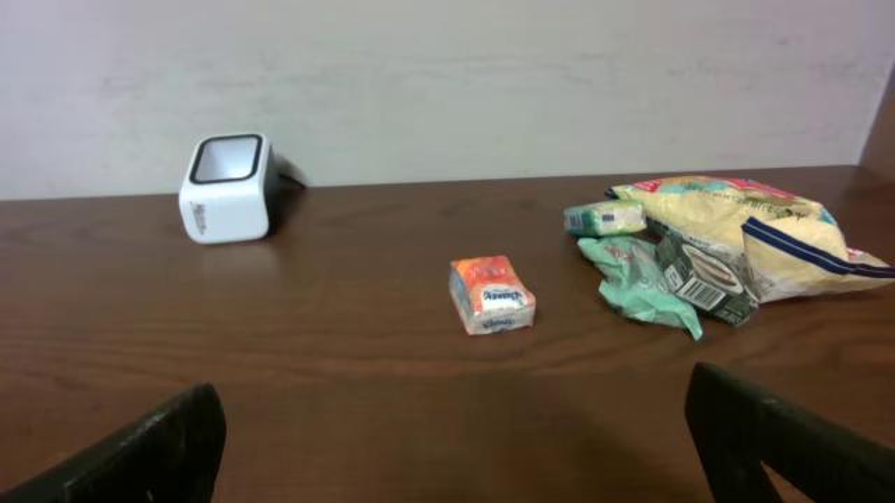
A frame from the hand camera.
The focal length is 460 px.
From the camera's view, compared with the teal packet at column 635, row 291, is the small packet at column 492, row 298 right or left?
Left.

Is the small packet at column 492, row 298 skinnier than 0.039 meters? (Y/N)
N.

